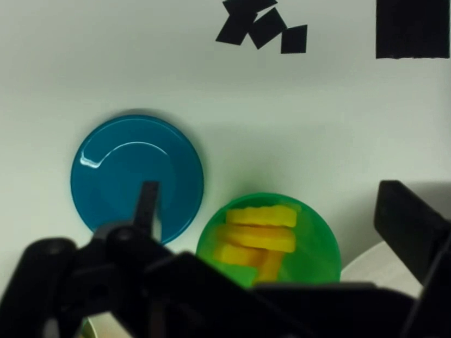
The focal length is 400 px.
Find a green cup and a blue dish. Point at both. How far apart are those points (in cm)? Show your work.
Green cup: pixel (312, 266), depth ≈ 23.2 cm
Blue dish: pixel (135, 151), depth ≈ 29.5 cm
Gap in the image plane ≈ 12.9 cm
Depth gap = 29.5 − 23.2 = 6.3 cm
Total distance = √(gap in the image plane² + depth gap²) = √(12.9² + 6.3²) = 14.4 cm
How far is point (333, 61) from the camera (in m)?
0.28
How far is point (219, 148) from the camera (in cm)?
29.2
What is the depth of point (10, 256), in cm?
30.8
